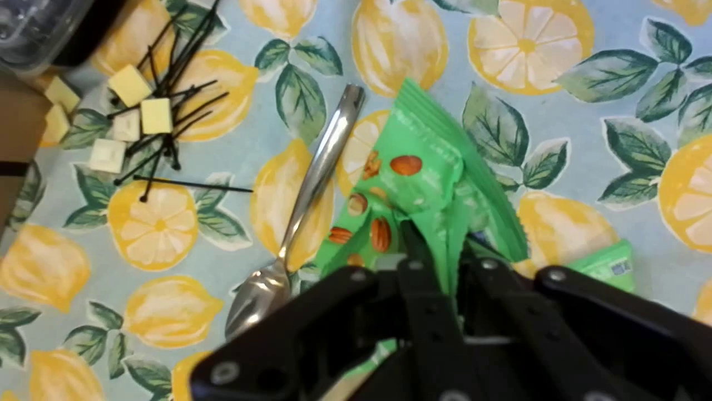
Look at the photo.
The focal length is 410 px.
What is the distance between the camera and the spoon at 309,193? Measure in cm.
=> Roughly 29.1 centimetres from the viewpoint.
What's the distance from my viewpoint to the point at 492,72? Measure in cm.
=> Looks like 27.7 centimetres.
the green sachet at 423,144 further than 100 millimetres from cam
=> yes
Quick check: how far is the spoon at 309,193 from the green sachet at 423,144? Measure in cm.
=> Approximately 12.8 centimetres.
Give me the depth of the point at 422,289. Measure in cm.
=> Estimated at 11.0 centimetres.
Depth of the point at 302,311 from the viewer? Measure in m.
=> I'd estimate 0.104 metres.
